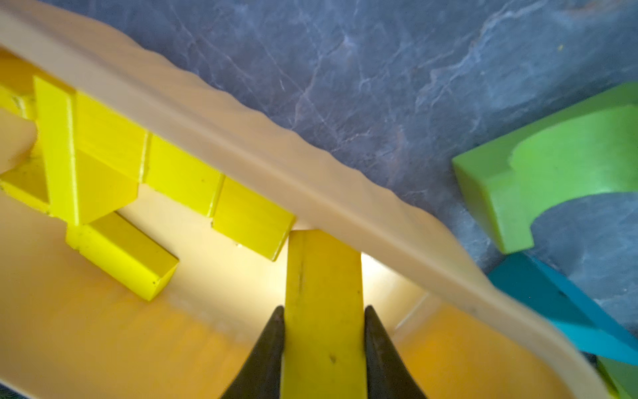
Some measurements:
> I'd like to know how much farther the point at x=89, y=217 is than the teal block at x=559, y=304 from where the camera is. Reply in plain English.
Compared with the teal block at x=559, y=304, the point at x=89, y=217 is farther from the lens by 2.3 cm.
> Is the grey marbled counter at x=379, y=69 farther from the camera than the point at x=409, y=338? Yes or no?
No
> What is the distance between the point at x=219, y=183 and the teal block at x=559, y=304, measured point to point? Reply in plain English.
Straight-line distance, the point at x=219, y=183 to the teal block at x=559, y=304: 13.0 cm.
> How long would a straight line from the lime-green arch-shaped block at x=552, y=166 to the grey marbled counter at x=379, y=69 be? Reply in plain English.
The lime-green arch-shaped block at x=552, y=166 and the grey marbled counter at x=379, y=69 are 7.0 cm apart.
> The point at x=409, y=338 from the point at x=89, y=217, distance? Reply in plain English.
The Euclidean distance from the point at x=409, y=338 to the point at x=89, y=217 measures 17.2 cm.
> Of the lime-green arch-shaped block at x=552, y=166 and the point at x=59, y=338, which lies nearer to the camera? Reply in plain English.
Of the lime-green arch-shaped block at x=552, y=166 and the point at x=59, y=338, the lower depth value goes to the lime-green arch-shaped block at x=552, y=166.
> Which is the closer of the two, the point at x=219, y=183 or the point at x=245, y=105? Reply in plain English.
Comparing the point at x=219, y=183 and the point at x=245, y=105, the smaller distance from the camera belongs to the point at x=219, y=183.
> how far away is the point at x=81, y=196 from the camera in this shot
Reply in plain English.
The photo places the point at x=81, y=196 at a depth of 9.6 cm.
